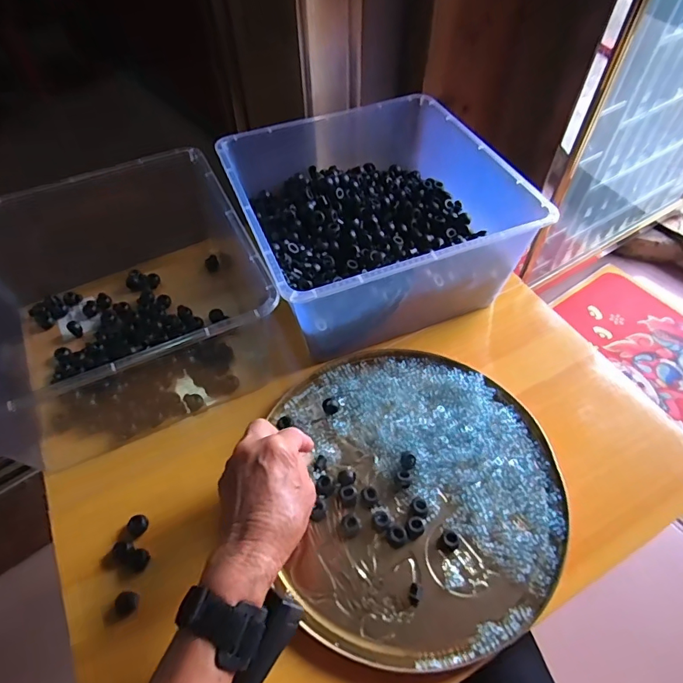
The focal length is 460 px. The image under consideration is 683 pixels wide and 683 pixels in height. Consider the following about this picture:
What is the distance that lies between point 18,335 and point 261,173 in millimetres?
386

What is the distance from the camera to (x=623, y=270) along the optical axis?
1325mm

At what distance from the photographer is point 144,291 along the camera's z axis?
0.607 meters

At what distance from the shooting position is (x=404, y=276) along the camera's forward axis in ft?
1.582

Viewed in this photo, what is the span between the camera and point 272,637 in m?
0.335

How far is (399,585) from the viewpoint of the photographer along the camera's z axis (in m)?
0.400

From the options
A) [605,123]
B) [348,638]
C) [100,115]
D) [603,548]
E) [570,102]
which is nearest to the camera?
[348,638]

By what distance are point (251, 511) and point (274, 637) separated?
0.094 metres

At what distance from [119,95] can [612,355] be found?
1.685m

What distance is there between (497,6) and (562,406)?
52.6cm

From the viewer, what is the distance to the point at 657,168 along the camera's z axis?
1095 millimetres

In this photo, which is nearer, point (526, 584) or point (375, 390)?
point (526, 584)

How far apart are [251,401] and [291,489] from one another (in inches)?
7.57

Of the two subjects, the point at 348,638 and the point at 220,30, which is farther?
the point at 220,30

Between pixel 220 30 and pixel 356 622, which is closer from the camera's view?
pixel 356 622

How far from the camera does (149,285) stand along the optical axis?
0.612 metres

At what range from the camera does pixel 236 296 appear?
597 mm

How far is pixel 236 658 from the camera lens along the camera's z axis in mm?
287

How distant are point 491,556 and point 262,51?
0.693 meters

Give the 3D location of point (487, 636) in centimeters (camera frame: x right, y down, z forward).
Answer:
(11.8, 24.0, 37.6)

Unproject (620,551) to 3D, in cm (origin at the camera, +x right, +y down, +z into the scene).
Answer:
(26.5, 20.0, 43.9)

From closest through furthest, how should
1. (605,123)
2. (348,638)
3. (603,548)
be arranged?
(348,638), (603,548), (605,123)

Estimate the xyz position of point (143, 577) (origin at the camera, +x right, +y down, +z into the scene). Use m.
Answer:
(-0.176, 0.210, 0.411)
